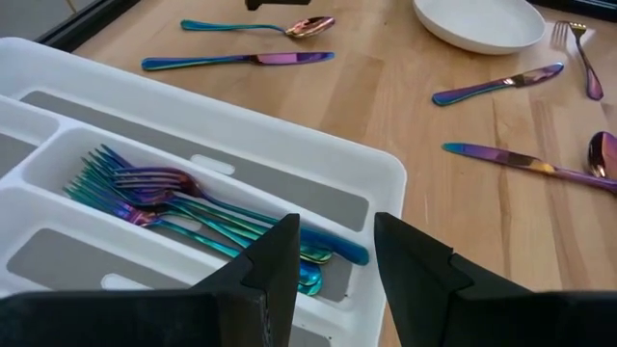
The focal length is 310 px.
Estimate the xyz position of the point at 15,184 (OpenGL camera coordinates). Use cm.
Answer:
(-19.5, -0.5, -20.4)

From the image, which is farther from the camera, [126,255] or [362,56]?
[362,56]

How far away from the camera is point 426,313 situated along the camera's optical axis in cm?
7.0

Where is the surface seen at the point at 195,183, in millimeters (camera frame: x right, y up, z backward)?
(-90, -5, -242)

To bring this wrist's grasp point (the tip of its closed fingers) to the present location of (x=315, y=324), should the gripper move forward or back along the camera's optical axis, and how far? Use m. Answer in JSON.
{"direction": "forward", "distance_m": 0.100}

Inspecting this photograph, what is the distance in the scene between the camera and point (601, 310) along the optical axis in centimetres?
3.6

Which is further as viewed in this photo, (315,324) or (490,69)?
(490,69)

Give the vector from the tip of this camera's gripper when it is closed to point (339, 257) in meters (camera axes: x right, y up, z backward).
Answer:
(0.012, -0.044, -0.132)

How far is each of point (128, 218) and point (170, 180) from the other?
41mm

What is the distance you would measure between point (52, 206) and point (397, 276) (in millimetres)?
238

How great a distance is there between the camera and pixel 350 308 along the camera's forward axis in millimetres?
217

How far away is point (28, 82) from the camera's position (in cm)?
29.7

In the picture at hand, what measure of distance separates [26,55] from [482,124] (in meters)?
0.465

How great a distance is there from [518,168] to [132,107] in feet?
1.278

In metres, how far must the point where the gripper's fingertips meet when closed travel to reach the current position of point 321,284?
0.132

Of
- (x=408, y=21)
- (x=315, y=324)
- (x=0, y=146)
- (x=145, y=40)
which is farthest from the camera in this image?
(x=408, y=21)

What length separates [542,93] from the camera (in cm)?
39.9

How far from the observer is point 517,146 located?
1.111 ft

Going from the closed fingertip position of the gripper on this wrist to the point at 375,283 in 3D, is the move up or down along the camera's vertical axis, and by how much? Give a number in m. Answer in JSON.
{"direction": "down", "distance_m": 0.055}

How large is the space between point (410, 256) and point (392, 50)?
403mm

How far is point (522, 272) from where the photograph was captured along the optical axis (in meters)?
0.254

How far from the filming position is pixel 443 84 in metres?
0.390

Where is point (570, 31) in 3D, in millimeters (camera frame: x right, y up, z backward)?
(423, 237, -504)

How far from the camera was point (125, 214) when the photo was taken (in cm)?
23.8

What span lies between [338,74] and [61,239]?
31.6 cm

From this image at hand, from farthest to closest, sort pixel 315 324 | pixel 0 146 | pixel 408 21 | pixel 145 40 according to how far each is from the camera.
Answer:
pixel 408 21 > pixel 145 40 > pixel 0 146 > pixel 315 324

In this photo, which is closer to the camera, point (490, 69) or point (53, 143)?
point (53, 143)
